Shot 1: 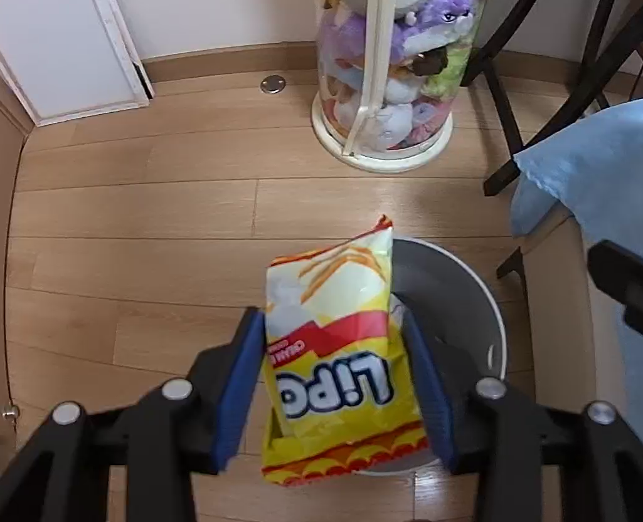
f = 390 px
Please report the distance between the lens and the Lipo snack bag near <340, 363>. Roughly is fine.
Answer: That's 108 mm.
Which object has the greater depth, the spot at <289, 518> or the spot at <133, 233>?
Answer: The spot at <133, 233>, it's more distant.
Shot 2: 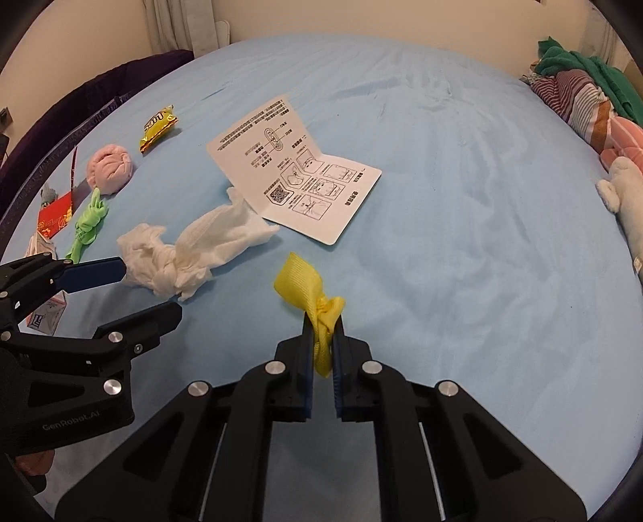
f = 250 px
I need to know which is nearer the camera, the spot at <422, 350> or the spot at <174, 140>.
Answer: Closer: the spot at <422, 350>
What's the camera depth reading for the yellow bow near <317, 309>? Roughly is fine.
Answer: Around 109 mm.
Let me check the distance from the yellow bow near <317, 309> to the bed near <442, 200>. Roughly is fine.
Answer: I get 139 mm.
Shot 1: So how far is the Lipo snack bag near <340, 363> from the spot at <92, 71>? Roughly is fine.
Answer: The distance is about 935 mm.
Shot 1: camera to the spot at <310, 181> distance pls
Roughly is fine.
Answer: It's 713 mm away.
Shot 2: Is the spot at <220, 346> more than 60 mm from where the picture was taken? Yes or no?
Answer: yes
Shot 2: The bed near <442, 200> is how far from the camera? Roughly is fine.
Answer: I'd estimate 178 mm.
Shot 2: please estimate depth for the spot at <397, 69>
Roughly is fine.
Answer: 369 mm, roughly.
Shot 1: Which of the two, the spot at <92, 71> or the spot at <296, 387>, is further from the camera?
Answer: The spot at <92, 71> is deeper.
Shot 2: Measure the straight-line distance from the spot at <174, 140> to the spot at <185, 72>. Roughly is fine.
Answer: I get 558 mm.
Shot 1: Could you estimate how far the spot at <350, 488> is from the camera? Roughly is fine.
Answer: It's about 536 mm away.
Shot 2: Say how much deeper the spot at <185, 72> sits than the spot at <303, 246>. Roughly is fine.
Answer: Around 360 mm deeper.
